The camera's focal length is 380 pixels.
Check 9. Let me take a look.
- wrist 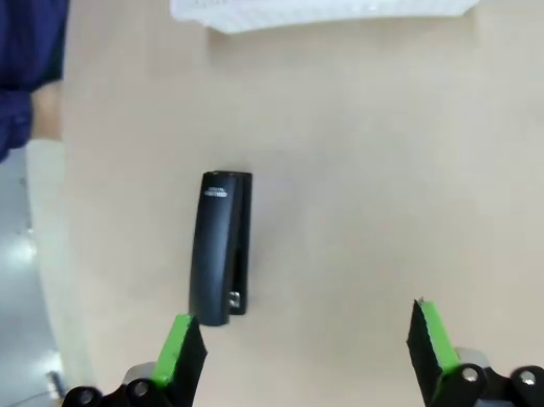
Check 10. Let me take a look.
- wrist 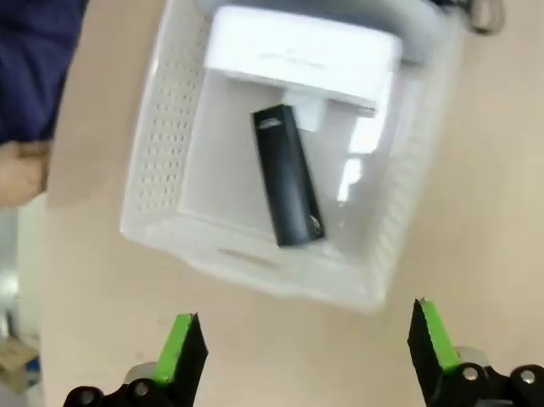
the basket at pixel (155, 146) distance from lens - 306mm
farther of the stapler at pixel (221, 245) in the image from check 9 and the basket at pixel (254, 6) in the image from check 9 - the stapler
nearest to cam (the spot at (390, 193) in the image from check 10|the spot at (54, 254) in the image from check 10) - the spot at (390, 193) in the image from check 10
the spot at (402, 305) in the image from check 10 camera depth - 330mm
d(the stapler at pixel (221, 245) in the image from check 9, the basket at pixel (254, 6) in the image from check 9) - 165mm
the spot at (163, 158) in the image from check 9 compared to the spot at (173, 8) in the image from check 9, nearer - the spot at (173, 8) in the image from check 9
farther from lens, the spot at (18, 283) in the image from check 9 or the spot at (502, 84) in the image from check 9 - the spot at (18, 283) in the image from check 9
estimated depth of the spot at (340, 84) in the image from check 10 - 252mm
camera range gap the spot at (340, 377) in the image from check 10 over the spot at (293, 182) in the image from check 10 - 47mm
